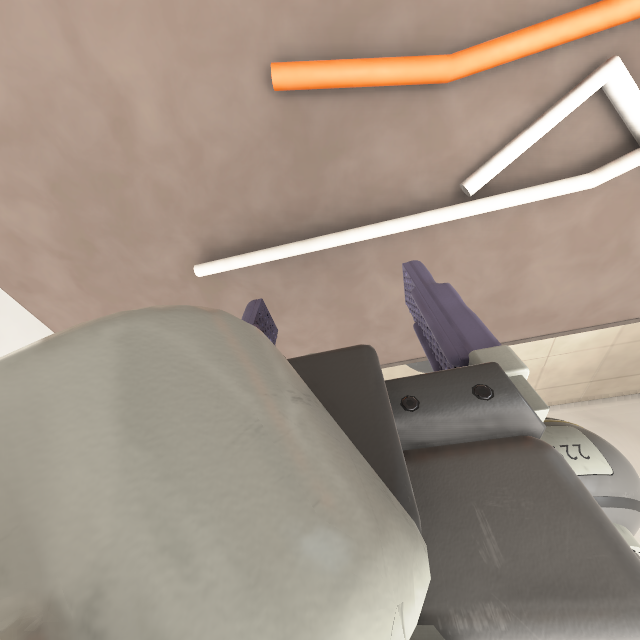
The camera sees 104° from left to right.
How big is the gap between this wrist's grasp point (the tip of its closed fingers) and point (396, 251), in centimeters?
16.7

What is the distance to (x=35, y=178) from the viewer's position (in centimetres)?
24.4

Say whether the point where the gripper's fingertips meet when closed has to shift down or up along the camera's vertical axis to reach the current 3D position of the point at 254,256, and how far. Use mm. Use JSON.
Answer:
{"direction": "up", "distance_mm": 54}

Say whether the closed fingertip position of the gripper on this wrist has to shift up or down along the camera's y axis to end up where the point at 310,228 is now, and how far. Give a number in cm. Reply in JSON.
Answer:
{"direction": "up", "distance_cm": 8.7}

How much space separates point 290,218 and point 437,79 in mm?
163

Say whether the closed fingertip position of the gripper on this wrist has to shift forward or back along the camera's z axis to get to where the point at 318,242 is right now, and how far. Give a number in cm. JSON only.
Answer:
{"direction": "forward", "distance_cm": 9.6}

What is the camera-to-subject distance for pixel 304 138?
22.4 cm

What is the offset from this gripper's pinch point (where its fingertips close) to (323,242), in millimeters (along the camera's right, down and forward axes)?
(-5, -66, 96)

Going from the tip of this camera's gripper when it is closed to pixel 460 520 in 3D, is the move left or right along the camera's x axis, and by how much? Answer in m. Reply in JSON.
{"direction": "right", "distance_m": 0.016}

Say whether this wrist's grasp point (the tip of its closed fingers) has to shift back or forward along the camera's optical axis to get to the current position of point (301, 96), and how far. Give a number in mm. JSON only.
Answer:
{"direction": "forward", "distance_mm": 50}

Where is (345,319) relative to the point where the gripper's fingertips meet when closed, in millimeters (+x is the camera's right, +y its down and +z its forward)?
(27, 12, 191)

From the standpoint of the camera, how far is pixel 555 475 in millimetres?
46

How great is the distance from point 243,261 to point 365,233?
0.130 meters

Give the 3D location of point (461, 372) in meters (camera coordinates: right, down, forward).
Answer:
(0.039, 0.014, 0.068)

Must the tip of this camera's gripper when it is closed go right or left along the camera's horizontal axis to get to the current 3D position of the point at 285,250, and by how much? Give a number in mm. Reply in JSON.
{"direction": "left", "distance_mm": 45}

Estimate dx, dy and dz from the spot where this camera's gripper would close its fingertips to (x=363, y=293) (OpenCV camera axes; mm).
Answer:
(47, -22, 165)

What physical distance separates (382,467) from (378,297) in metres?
0.303

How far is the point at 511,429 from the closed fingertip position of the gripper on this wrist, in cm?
11.5

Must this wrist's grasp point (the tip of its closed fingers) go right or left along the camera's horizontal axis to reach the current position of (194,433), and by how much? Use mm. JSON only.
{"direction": "left", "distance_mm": 18}

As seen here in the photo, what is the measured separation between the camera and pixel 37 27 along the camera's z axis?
0.605 feet
